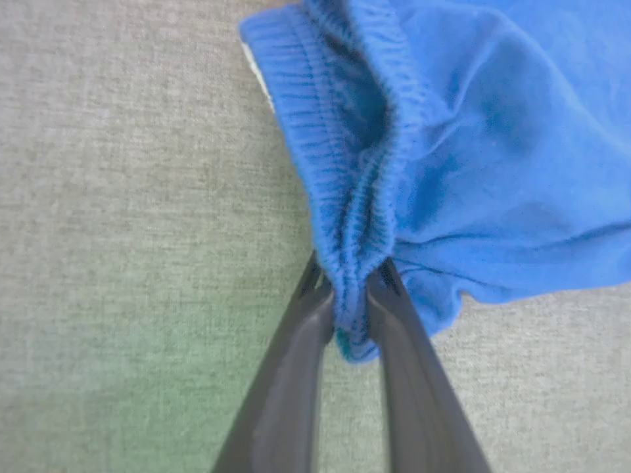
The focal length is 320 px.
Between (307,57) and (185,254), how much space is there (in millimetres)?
68

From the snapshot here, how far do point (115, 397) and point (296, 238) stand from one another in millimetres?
69

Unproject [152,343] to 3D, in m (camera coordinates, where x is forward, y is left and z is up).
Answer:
(0.096, 0.047, -0.031)

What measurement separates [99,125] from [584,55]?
16.9cm

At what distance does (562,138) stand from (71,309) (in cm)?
15.7

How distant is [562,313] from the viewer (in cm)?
11.4

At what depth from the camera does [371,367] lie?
0.347 feet

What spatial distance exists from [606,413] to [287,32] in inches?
7.33

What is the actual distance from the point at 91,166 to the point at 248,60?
55 millimetres

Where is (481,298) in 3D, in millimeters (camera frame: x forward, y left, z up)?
(108, -57, -21)

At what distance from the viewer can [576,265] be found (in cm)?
10.7

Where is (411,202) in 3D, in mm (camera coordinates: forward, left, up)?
(99, -30, 11)

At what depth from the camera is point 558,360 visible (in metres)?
0.115

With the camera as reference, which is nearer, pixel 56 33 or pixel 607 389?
pixel 56 33

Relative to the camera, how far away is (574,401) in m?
0.117

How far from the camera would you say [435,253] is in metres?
0.101

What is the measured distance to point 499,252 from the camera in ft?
0.344

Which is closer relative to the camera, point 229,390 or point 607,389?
point 229,390

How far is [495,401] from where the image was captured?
11.2 cm

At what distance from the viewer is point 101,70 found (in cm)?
9.4

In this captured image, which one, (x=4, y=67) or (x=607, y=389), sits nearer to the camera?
(x=4, y=67)
